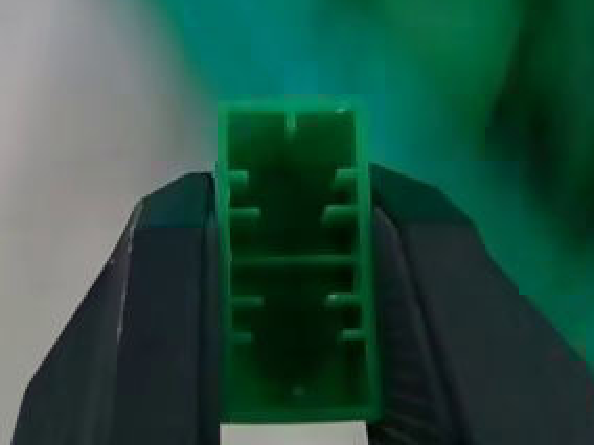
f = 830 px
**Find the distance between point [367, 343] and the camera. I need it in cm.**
8.5 cm

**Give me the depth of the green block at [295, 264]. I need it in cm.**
8.8 cm

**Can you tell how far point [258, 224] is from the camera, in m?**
0.091 m

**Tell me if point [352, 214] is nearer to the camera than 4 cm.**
no

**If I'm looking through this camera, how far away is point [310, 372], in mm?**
87 mm

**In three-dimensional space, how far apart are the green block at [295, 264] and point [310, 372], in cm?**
1.1 cm

